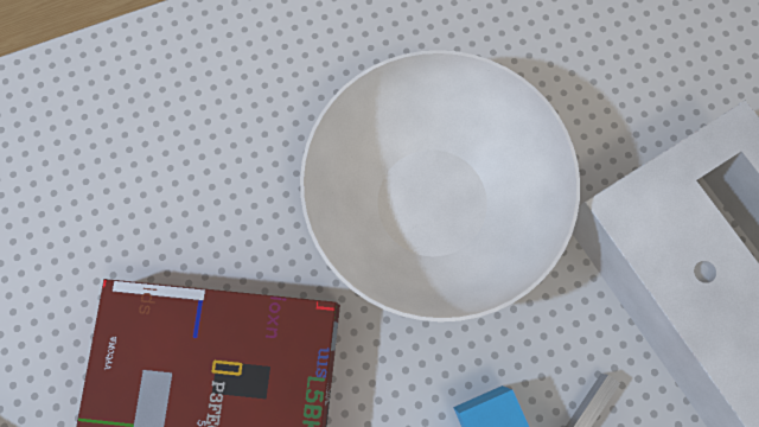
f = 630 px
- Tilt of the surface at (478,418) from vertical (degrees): 90°
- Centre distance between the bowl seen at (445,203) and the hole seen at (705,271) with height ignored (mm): 151 millimeters
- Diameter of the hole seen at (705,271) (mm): 12 millimeters
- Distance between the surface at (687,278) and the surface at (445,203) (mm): 142 millimeters
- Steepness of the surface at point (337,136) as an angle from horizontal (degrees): 60°
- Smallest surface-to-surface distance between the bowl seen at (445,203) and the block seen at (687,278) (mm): 7 millimeters
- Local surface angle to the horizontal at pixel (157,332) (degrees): 0°
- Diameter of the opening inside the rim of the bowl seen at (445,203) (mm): 147 millimeters
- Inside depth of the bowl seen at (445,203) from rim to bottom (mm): 56 millimeters
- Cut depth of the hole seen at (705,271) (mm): 7 millimeters
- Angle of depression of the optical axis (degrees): 79°
